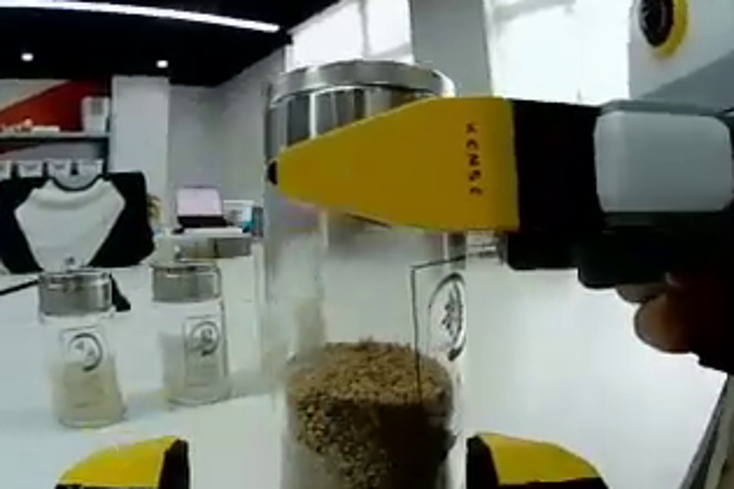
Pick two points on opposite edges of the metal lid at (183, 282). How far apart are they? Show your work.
Actual size: about 4.2 cm
Edge pixels: (152, 282), (220, 282)
Size in the image = 220 - 152 = 68 px
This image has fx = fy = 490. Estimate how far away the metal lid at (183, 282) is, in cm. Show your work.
Distance from the camera = focal length * actual size / size in the image = 490 * 4.2 / 68 = 30.3 cm
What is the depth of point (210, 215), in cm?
335.8
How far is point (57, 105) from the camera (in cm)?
464.8
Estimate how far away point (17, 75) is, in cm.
440.6
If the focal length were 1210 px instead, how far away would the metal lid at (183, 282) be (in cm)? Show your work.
Distance from the camera = focal length * actual size / size in the image = 1210 * 4.2 / 68 = 74.7 cm
